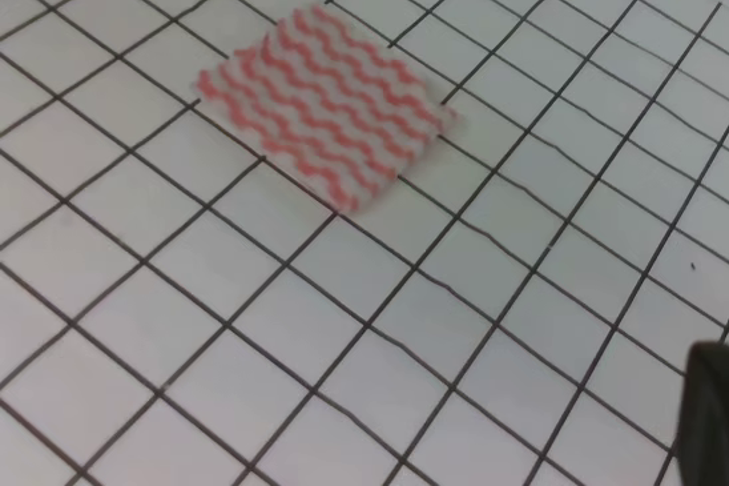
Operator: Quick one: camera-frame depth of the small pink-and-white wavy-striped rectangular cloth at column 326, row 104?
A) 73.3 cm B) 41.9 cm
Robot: B
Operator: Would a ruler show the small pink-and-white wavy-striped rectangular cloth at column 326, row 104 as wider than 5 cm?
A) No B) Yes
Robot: B
